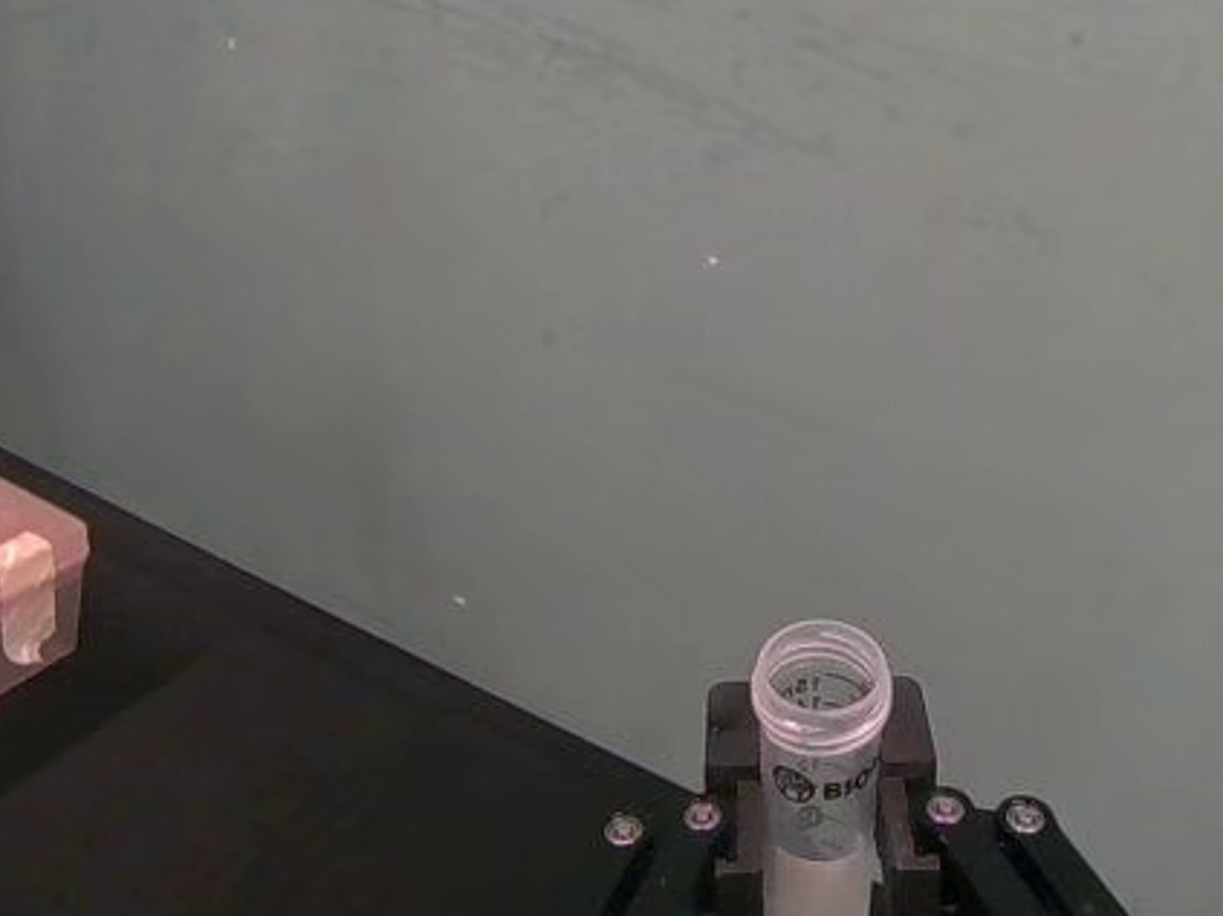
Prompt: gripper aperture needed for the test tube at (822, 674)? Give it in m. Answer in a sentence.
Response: The test tube at (822, 674) is roughly 0.015 meters across.

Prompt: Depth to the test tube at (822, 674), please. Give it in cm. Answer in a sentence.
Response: In camera coordinates, the test tube at (822, 674) has a depth of 15.0 centimeters.

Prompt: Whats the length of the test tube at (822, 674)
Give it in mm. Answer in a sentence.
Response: From one end to the other, the test tube at (822, 674) is roughly 31 millimeters.

